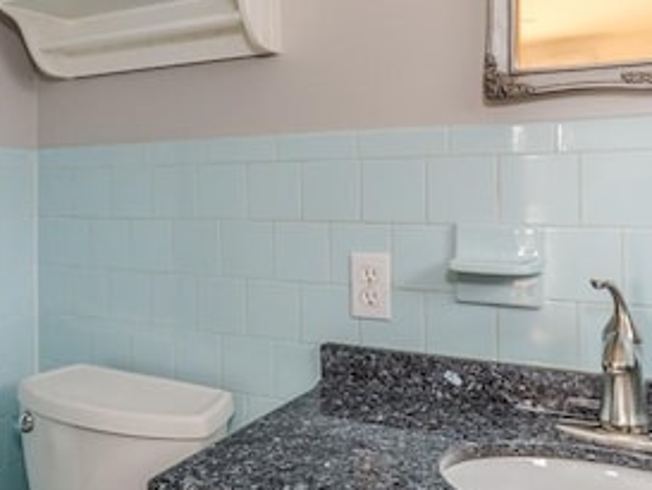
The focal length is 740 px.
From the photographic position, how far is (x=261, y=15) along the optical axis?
1376mm

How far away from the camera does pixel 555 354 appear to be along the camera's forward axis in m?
1.28

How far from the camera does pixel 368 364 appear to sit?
1379 mm

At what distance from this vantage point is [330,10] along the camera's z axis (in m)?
1.38

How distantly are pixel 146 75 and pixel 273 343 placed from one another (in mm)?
632

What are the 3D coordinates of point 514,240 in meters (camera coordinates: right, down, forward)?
(0.30, -0.01, 1.29)

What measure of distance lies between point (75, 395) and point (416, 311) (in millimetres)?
660

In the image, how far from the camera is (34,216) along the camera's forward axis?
5.66ft

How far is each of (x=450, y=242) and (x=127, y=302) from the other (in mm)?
724

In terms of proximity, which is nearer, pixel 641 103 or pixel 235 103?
pixel 641 103

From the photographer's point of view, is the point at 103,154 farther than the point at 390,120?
Yes

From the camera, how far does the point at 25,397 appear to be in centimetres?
142

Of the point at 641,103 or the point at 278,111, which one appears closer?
the point at 641,103

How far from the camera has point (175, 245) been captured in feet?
5.14

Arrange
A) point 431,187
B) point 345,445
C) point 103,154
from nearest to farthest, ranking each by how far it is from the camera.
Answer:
point 345,445 → point 431,187 → point 103,154

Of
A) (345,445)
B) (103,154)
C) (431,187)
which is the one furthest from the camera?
(103,154)

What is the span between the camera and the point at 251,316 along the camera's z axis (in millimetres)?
1507

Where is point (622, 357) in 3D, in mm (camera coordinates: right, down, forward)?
(405, 150, 1167)

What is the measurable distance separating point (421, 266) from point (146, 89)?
699 mm

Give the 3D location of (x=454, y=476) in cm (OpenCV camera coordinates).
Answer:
(16, 31, 109)

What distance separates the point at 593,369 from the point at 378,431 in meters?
0.35

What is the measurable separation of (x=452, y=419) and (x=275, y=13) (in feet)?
2.58

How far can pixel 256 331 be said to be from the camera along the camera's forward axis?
59.2 inches
